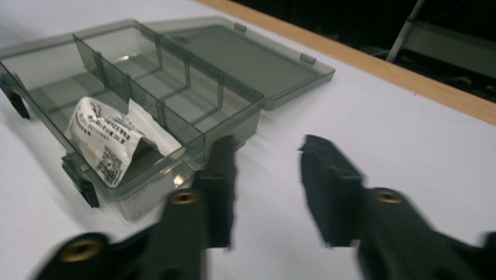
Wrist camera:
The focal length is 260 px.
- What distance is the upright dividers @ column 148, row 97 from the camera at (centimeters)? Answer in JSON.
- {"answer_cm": 19.9}
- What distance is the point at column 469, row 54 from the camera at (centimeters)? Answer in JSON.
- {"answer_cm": 125.5}
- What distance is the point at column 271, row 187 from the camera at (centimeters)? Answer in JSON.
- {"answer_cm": 19.4}
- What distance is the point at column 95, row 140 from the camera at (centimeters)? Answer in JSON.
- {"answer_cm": 17.3}
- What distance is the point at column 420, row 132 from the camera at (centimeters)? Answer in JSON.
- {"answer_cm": 25.4}
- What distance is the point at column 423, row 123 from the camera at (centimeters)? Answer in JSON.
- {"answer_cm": 26.5}
